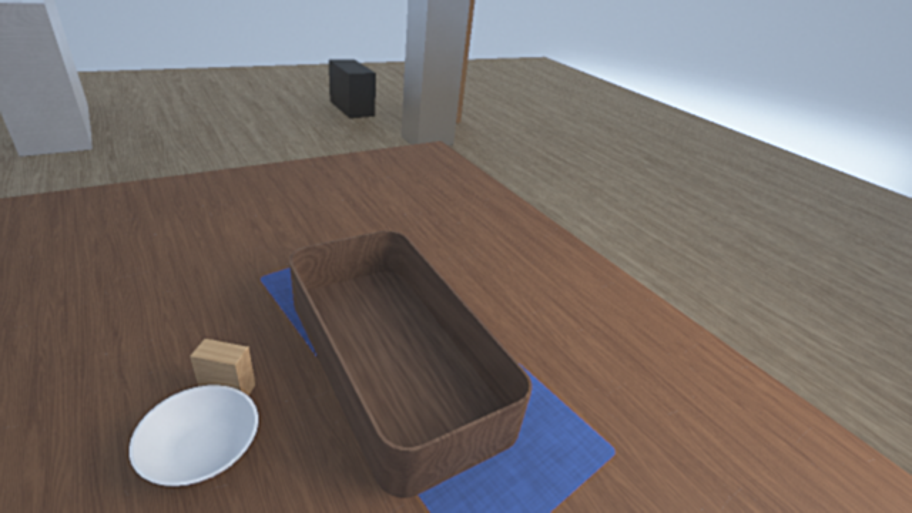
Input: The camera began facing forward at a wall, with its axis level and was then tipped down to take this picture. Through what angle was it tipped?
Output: 34 degrees.
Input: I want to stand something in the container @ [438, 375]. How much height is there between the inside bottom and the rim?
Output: 82 millimeters.
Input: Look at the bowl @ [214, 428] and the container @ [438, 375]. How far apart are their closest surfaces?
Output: 94 millimeters.
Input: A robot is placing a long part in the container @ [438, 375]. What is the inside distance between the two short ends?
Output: 374 millimeters.
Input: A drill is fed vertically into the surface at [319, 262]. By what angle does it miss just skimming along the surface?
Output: 0 degrees.
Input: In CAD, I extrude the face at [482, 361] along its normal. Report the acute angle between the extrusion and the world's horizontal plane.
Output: 0 degrees.
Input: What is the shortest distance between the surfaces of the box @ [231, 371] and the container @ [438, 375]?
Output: 84 millimeters.
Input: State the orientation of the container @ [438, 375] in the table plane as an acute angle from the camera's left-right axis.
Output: 59 degrees.
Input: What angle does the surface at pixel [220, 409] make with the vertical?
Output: 47 degrees.
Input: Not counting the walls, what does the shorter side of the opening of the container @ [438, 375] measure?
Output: 181 millimeters.
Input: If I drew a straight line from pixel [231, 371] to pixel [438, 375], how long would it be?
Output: 257 millimeters.
